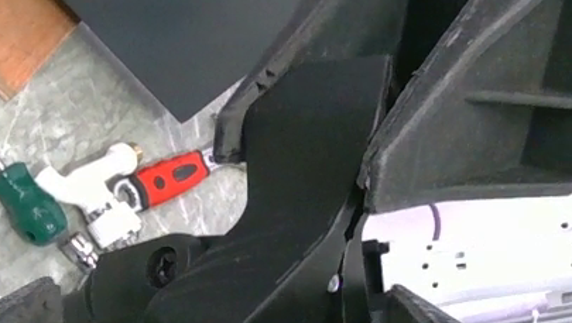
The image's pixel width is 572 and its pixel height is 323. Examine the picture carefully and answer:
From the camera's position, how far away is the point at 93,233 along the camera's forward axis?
0.460 meters

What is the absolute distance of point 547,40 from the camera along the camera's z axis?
6.34 inches

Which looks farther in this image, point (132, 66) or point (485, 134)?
point (132, 66)

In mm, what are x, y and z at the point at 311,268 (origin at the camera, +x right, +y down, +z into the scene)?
(5, 21, 119)

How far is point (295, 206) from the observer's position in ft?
0.420

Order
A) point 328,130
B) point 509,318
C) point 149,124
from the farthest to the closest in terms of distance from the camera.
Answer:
point 509,318 > point 149,124 > point 328,130

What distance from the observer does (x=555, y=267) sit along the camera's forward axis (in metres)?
0.494

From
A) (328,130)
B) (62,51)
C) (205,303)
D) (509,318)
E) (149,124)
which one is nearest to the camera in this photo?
(205,303)

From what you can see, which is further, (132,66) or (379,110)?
(132,66)

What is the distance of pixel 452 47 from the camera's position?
5.26 inches

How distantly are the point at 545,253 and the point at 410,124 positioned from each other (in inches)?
16.75

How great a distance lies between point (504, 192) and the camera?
15.3 cm

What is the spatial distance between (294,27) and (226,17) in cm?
38.8

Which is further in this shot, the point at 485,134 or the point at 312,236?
the point at 485,134

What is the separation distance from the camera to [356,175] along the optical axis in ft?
0.412

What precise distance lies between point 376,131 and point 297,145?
0.018 meters

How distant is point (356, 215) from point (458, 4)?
8.9cm

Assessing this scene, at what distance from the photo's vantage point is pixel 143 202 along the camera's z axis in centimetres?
52.3

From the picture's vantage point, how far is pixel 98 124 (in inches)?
20.77

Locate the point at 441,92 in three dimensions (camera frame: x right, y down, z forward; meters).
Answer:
(0.031, -0.014, 0.128)

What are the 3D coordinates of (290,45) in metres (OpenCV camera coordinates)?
(0.001, -0.028, 0.153)

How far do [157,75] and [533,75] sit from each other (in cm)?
43.0
